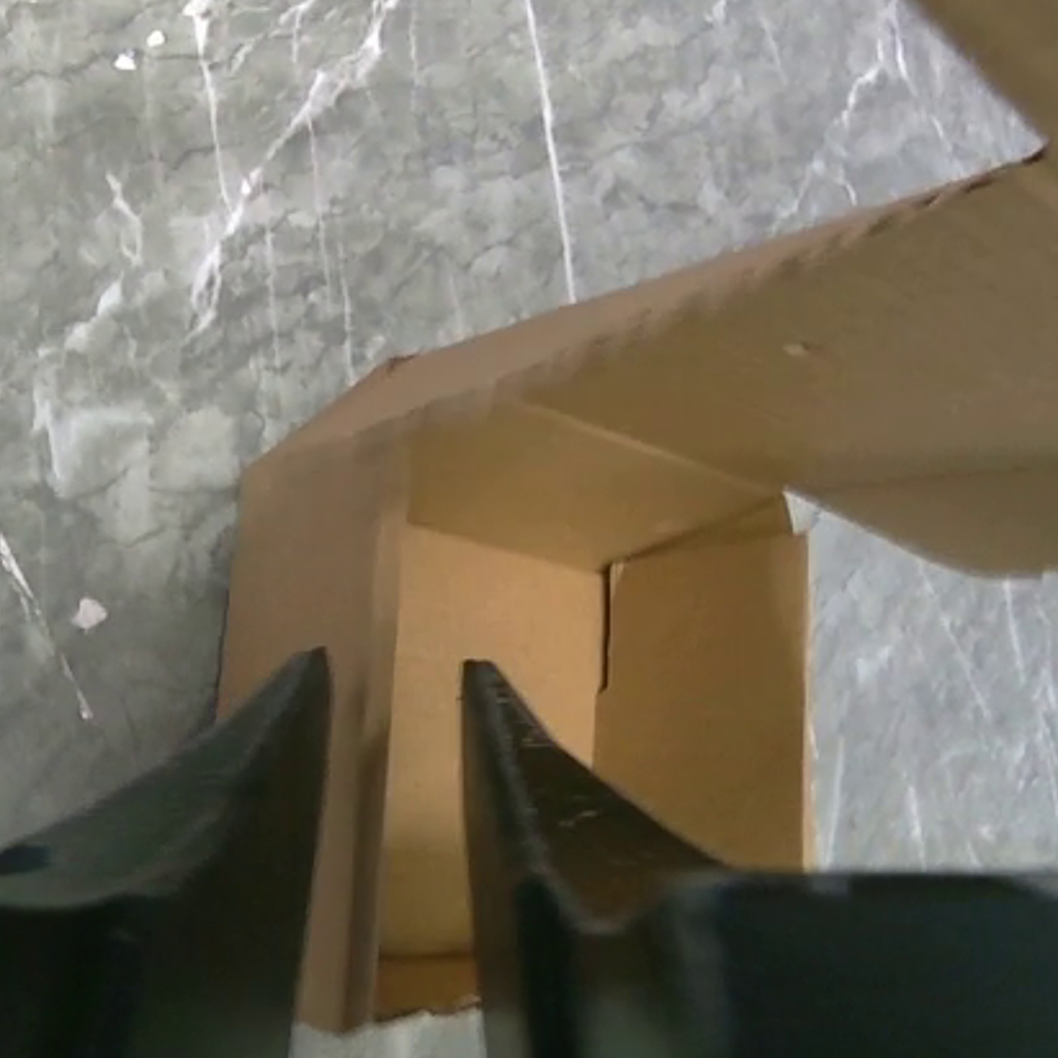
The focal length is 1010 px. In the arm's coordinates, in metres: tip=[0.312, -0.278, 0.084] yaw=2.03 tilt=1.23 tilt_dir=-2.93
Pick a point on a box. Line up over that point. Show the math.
Box: pixel (997, 366)
Spot straight below the gripper: (374, 683)
Offset right in the picture ≈ 0.053 m
Offset up in the picture ≈ 0.040 m
Picture right, in the arm's axes = (cos(yaw), sin(yaw)) = (cos(2.03), sin(2.03)) = (-0.443, 0.896)
Picture up, in the arm's axes = (-sin(yaw), cos(yaw)) = (-0.896, -0.443)
Move = offset right × picture right + offset up × picture up = 0.053 × (-0.443, 0.896) + 0.040 × (-0.896, -0.443) = (-0.059, 0.030) m
Target = tip + move = (0.312, -0.278) + (-0.059, 0.030) = (0.253, -0.248) m
Distance to move = √((-0.059)² + 0.030²) = 0.066 m
Already lined up (within 0.02 m)? 0.066 ≥ 0.02, so no
